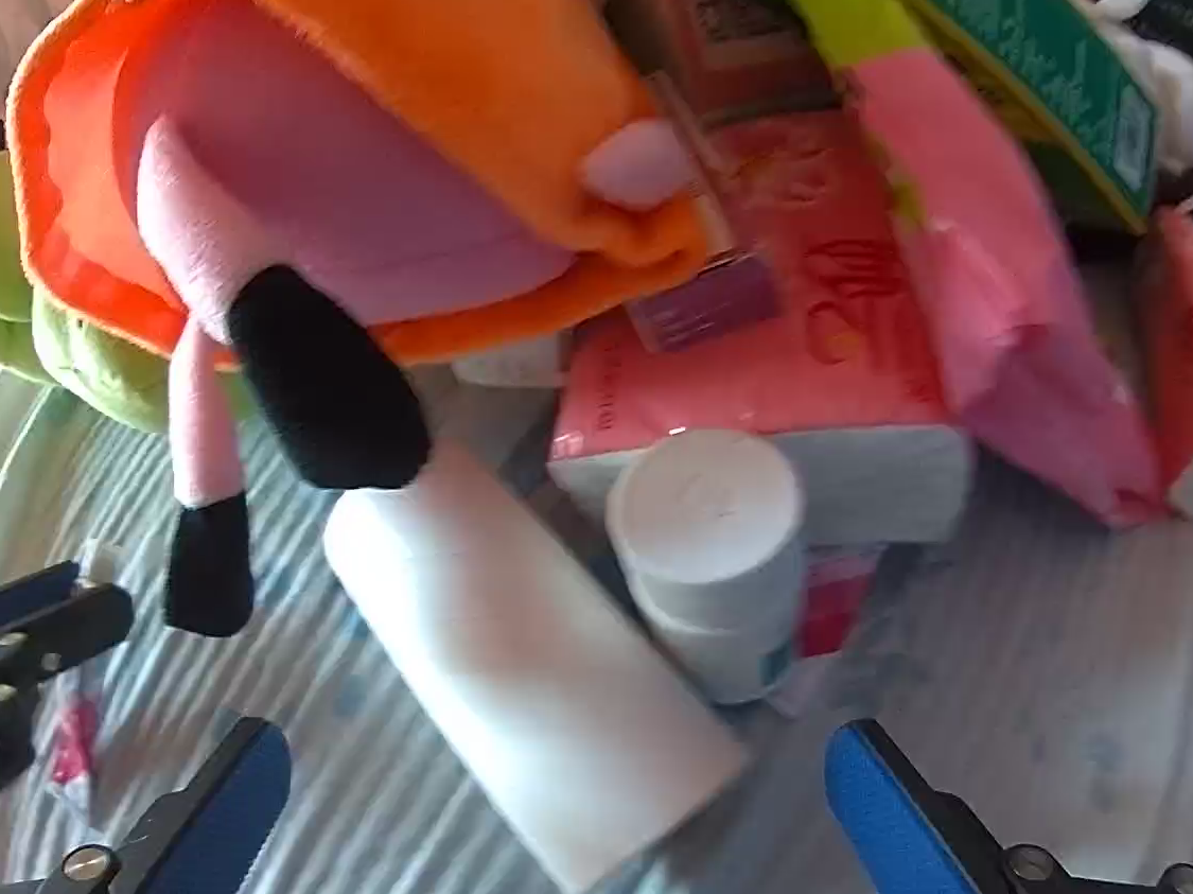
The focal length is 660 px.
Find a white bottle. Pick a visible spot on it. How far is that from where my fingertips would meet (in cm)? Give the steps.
Where the fingertips would meet: at (562, 712), depth ≈ 12.9 cm
White bottle: at (584, 739), depth ≈ 11.2 cm
Ahead = object depth − fingertip depth = 11.2 − 12.9 = -1.7 cm
Right of the fingertips ≈ 0.4 cm
Down from the fingertips ≈ 0.0 cm
Total distance = √(ahead² + right² + down²) = √((-1.7)² + 0.4² + 0.0²) = 1.7 cm
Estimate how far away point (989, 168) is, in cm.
7.7
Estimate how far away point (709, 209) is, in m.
0.11
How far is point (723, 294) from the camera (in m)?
0.12
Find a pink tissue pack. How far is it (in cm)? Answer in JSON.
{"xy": [838, 381], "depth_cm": 11.2}
